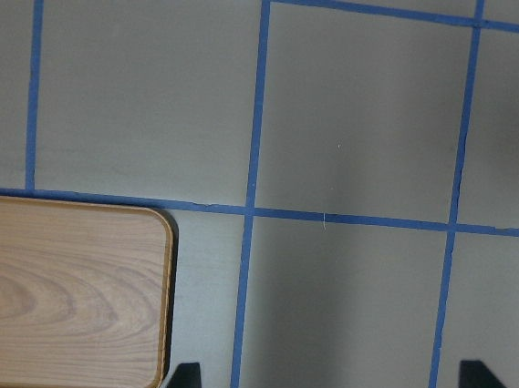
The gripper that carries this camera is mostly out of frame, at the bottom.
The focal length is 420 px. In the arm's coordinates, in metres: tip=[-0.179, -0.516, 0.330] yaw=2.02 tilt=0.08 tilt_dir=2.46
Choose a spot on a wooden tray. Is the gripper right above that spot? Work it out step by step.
Wooden tray: at (86, 268)
Where the gripper would land: (284, 249)
Gap right in the image ≈ -0.224 m
Gap up in the image ≈ -0.016 m
Image right, in the arm's axes = (cos(yaw), sin(yaw)) = (cos(2.02), sin(2.02)) = (-0.434, 0.901)
Image up, in the arm's axes = (-sin(yaw), cos(yaw)) = (-0.901, -0.434)
Move = gap right · image right + gap up · image up = -0.224 · (-0.434, 0.901) + (-0.016) · (-0.901, -0.434) = (0.112, -0.195) m
Target = tip + move = (-0.179, -0.516) + (0.112, -0.195) = (-0.067, -0.711) m
Length of the move = √(0.112² + (-0.195)²) = 0.225 m
Lined up (within 0.02 m)? 0.225 ≥ 0.02, so no
